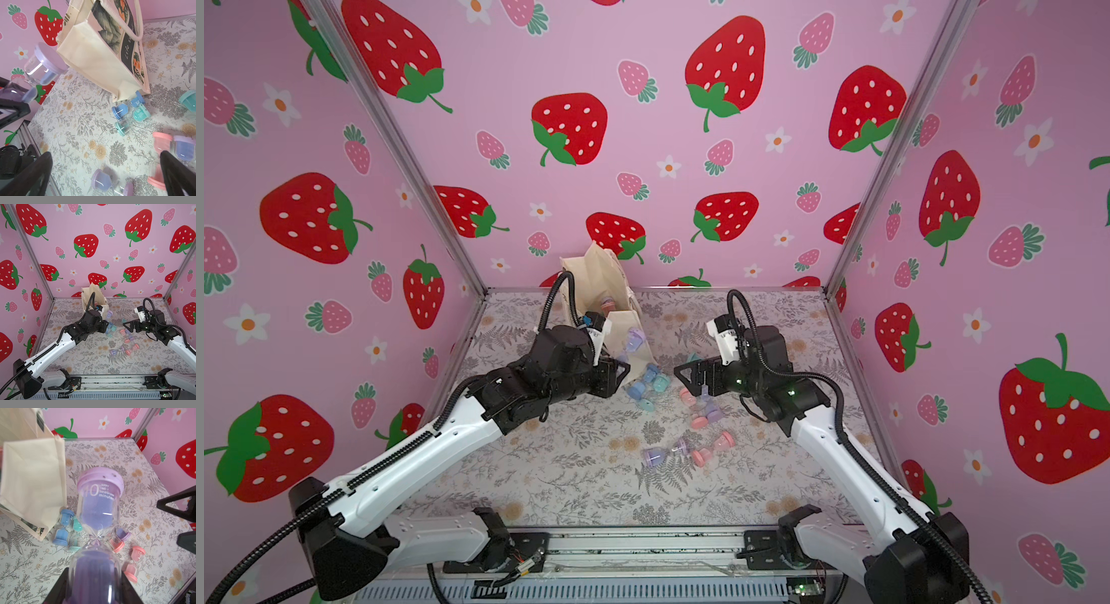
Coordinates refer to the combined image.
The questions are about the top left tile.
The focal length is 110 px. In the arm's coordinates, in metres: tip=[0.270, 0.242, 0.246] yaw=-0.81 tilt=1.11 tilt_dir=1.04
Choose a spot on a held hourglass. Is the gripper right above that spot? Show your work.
Held hourglass: pixel (42, 68)
Where the gripper would land: (152, 168)
Error right in the image ≈ -0.058 m
Error up in the image ≈ 0.086 m
Image right, in the arm's axes = (cos(yaw), sin(yaw)) = (cos(-0.81), sin(-0.81)) = (0.689, -0.724)
Image up, in the arm's axes = (-sin(yaw), cos(yaw)) = (0.724, 0.689)
Move = error right * image right + error up * image up = -0.058 * (0.689, -0.724) + 0.086 * (0.724, 0.689) = (0.022, 0.101) m
New position = tip + move = (0.270, 0.242) + (0.022, 0.101) = (0.292, 0.343) m
Length of the move = sqrt(0.022^2 + 0.101^2) = 0.103 m
Lined up (within 0.02 m)? 0.103 >= 0.02, so no
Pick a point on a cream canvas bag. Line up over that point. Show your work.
Cream canvas bag: pixel (94, 56)
Where the gripper would land: (152, 168)
Error right in the image ≈ -0.054 m
Error up in the image ≈ 0.206 m
Image right, in the arm's axes = (cos(yaw), sin(yaw)) = (cos(-0.81), sin(-0.81)) = (0.689, -0.724)
Image up, in the arm's axes = (-sin(yaw), cos(yaw)) = (0.724, 0.689)
Move = error right * image right + error up * image up = -0.054 * (0.689, -0.724) + 0.206 * (0.724, 0.689) = (0.112, 0.181) m
New position = tip + move = (0.270, 0.242) + (0.112, 0.181) = (0.382, 0.423) m
Length of the move = sqrt(0.112^2 + 0.181^2) = 0.213 m
Lined up before moving (within 0.02 m)? 0.213 >= 0.02, so no
